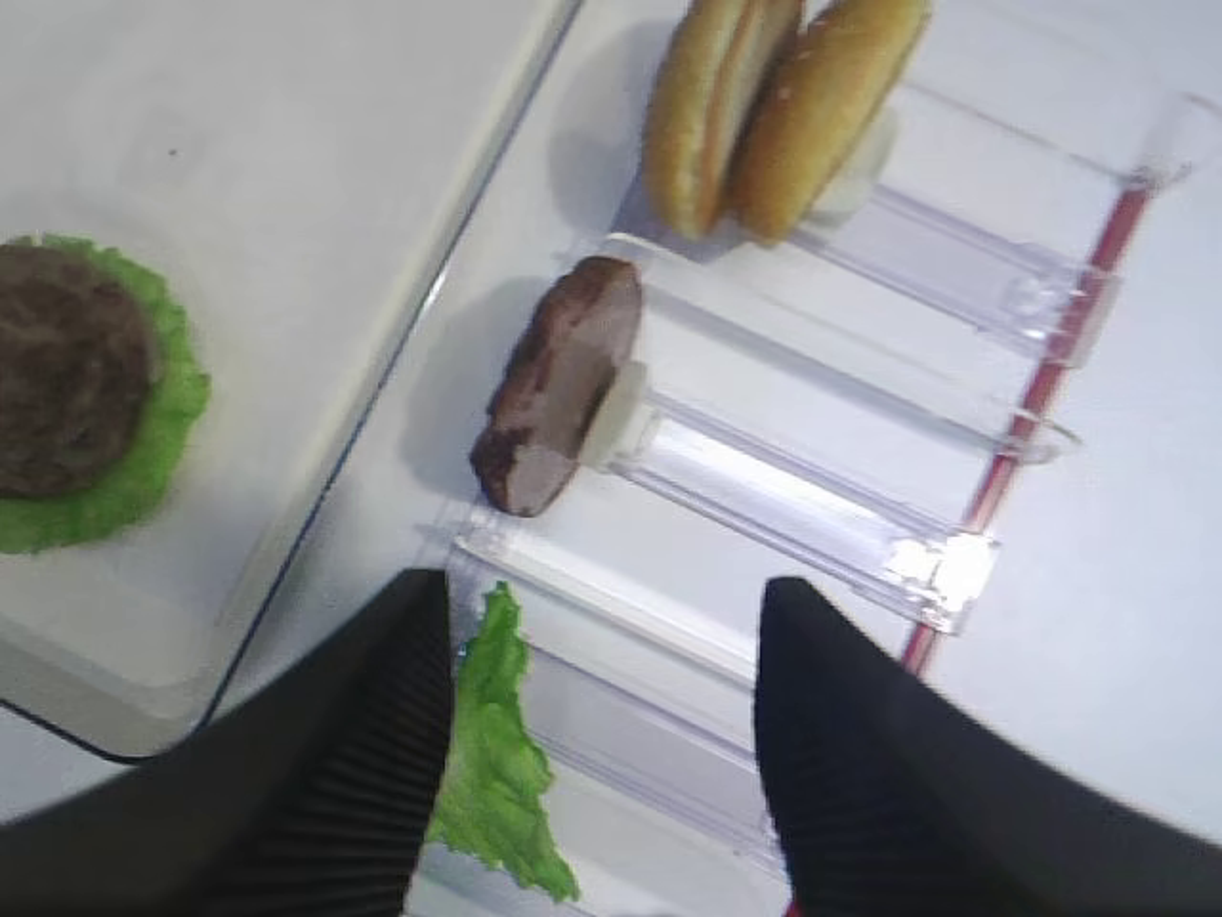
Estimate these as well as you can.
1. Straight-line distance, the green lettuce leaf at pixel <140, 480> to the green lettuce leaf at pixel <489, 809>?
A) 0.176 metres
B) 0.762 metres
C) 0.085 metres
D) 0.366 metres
A
